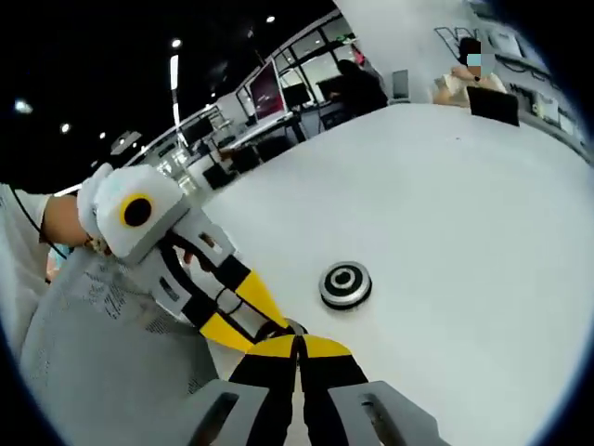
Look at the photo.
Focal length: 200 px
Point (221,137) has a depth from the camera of 430.5 cm.
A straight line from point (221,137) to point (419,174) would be 524.4 cm long.
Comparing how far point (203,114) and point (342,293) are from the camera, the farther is point (203,114).
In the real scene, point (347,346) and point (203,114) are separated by 610.8 cm, point to point.
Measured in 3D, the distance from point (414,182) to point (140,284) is 34.4 cm.
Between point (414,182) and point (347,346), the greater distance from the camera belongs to point (414,182).
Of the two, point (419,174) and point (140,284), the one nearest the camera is point (140,284).
